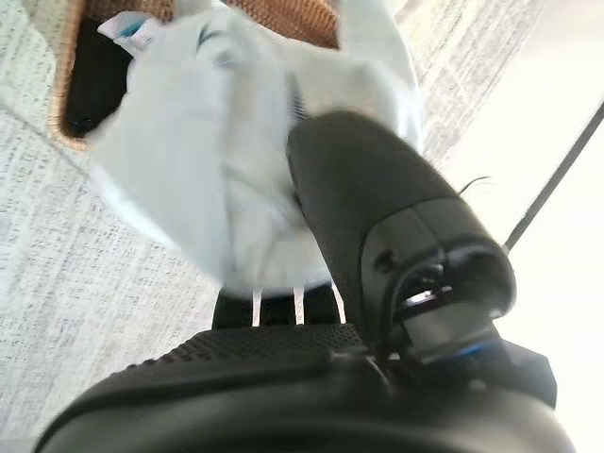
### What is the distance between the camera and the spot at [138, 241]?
That's 816 mm.

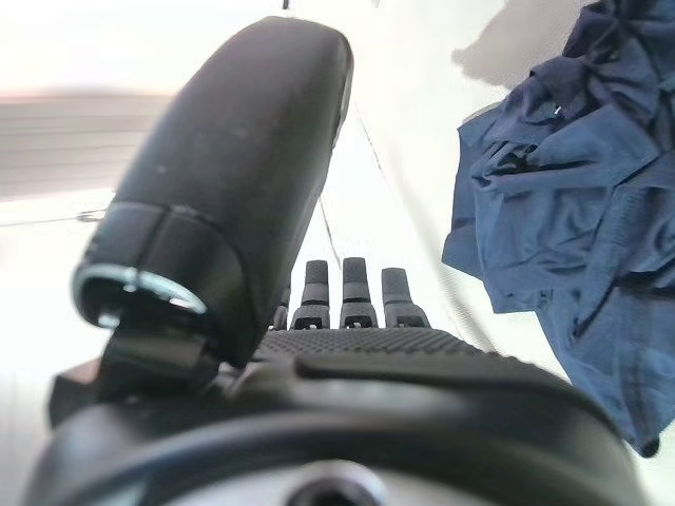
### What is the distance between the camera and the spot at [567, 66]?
That's 263 mm.

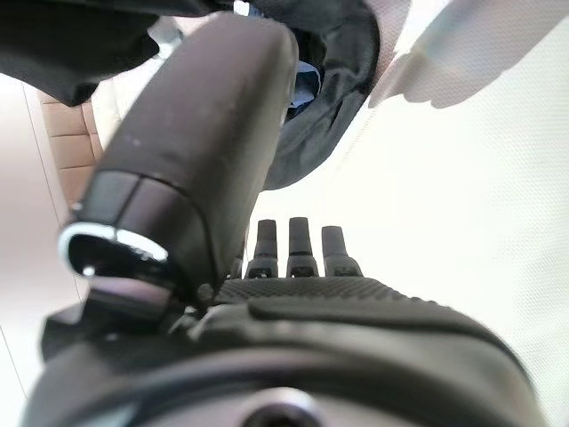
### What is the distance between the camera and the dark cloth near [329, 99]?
That's 313 mm.

